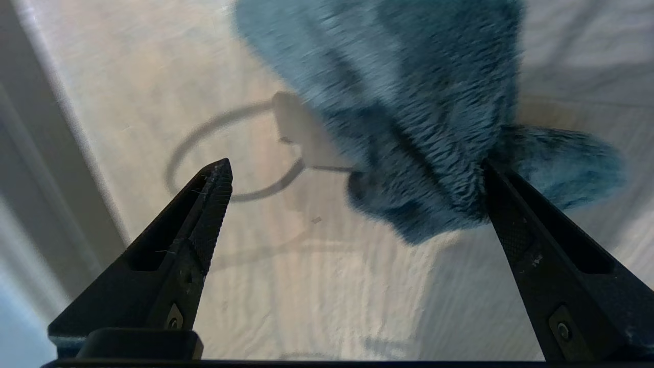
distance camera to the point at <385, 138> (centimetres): 13
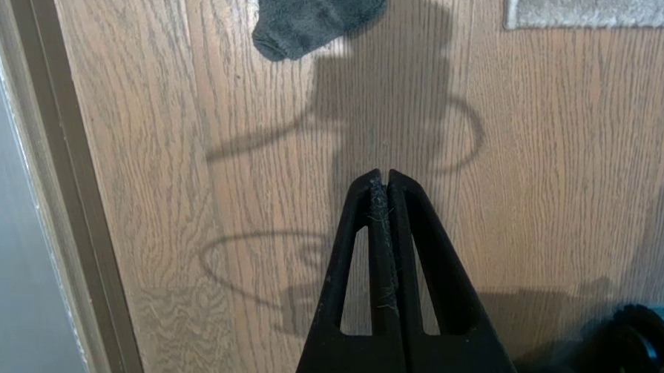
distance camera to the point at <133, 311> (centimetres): 56
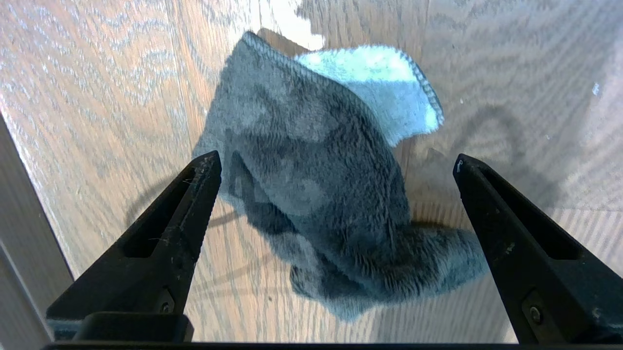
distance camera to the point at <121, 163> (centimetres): 20
